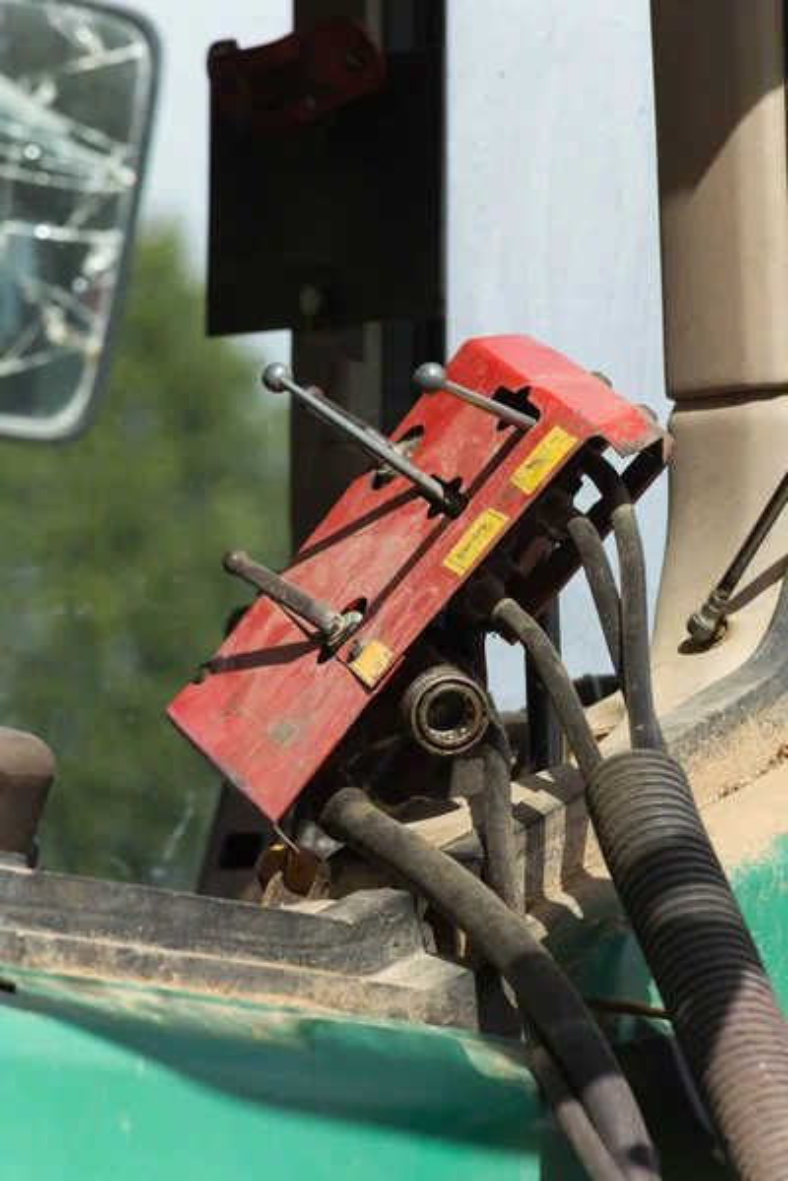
Prompt: The spot at x=24, y=1000 is it farther from camera than the red metal part near x=394, y=565?
Response: No.

Prompt: How far is it from the metal pin near x=361, y=437 over to the black rubber hose near x=631, y=605? (Unit: centimeters) Just the number.
Response: 23

Prompt: Compared with the spot at x=365, y=953, is the spot at x=684, y=628 farther from the camera?
Response: Yes.

Prompt: is the black rubber hose near x=631, y=605 further away than 400 cm from cam
Response: No.

Prompt: Guess how far the metal pin near x=361, y=437 is from the lens. (Unit: centimeters) Just the number.
Response: 200

Prompt: The spot at x=722, y=727 is how far from the camera? (Unit: centimeters) Just the number.
Response: 209

Prompt: Give an estimate of the distance between the spot at x=24, y=1000 and the spot at x=365, y=953. (Unit: centimeters) Just the number.
Response: 28

